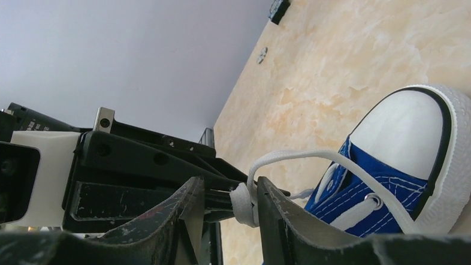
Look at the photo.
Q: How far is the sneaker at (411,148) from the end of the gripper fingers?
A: 102 millimetres
